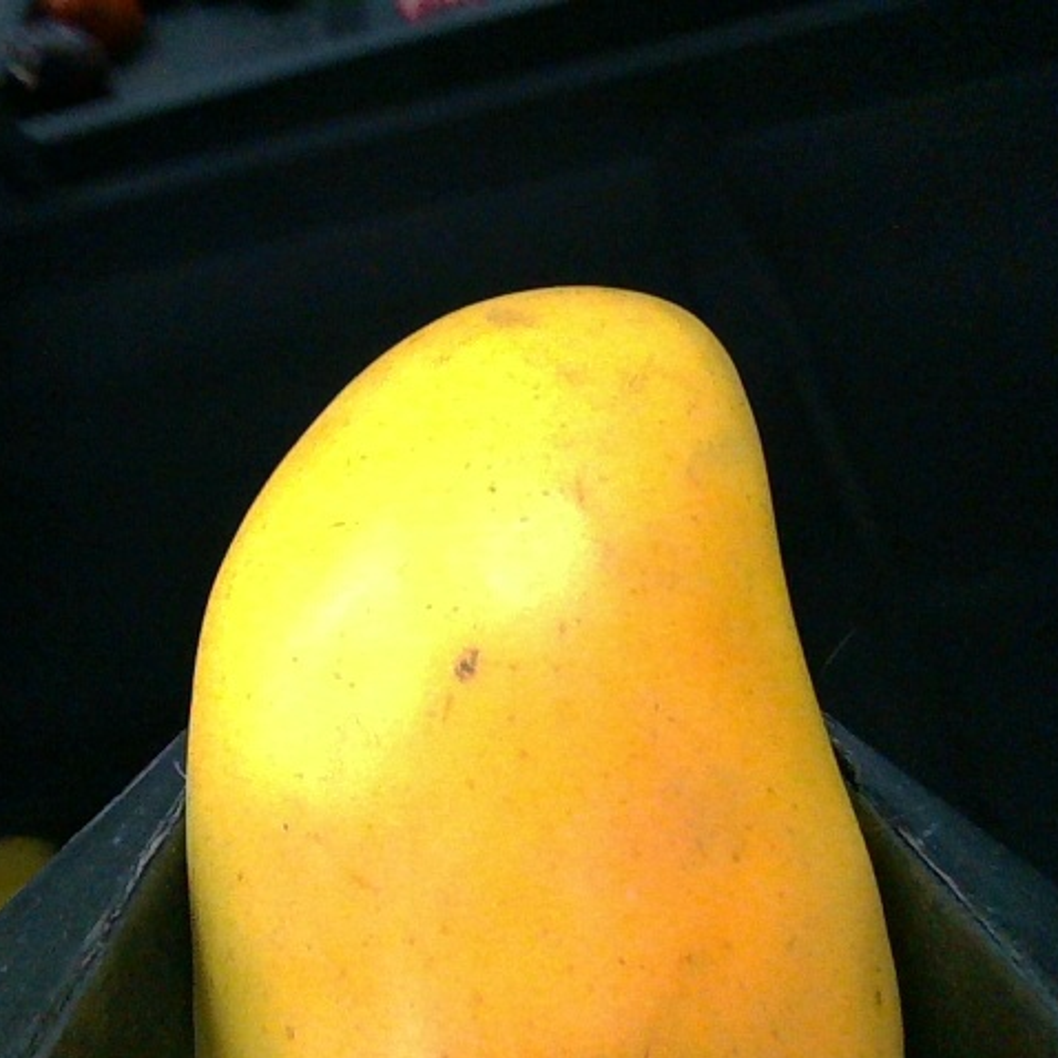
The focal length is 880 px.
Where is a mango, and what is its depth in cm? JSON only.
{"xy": [521, 808], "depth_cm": 6.4}
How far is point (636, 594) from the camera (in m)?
0.069
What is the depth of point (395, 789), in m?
0.066
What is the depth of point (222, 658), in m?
0.077
